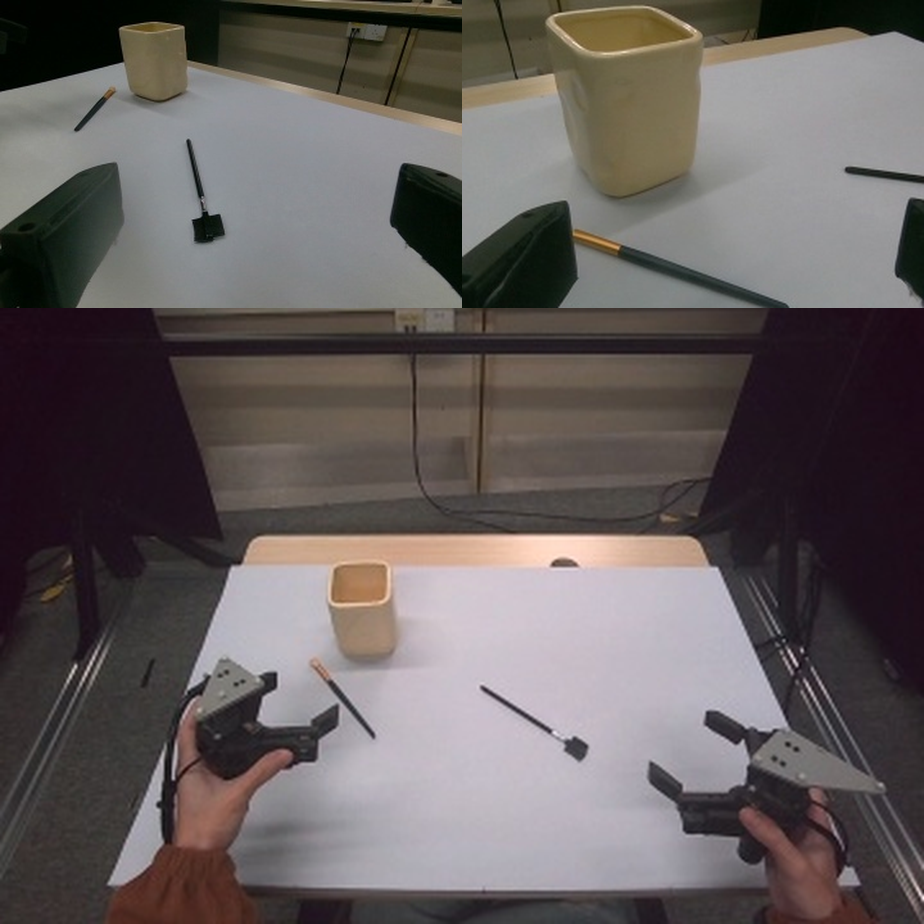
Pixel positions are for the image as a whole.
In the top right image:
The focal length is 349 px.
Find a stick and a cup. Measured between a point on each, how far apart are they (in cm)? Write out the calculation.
Stick: at (682, 271), depth ≈ 21.3 cm
Cup: at (626, 95), depth ≈ 20.3 cm
Gap across the image ≈ 11.0 cm
Depth gap = 21.3 − 20.3 = 1.0 cm
Total distance = √(gap across the image² + depth gap²) = √(11.0² + 1.0²) = 11.0 cm
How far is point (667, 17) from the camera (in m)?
0.242
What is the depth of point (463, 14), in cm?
111.9
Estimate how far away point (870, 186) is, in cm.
29.4
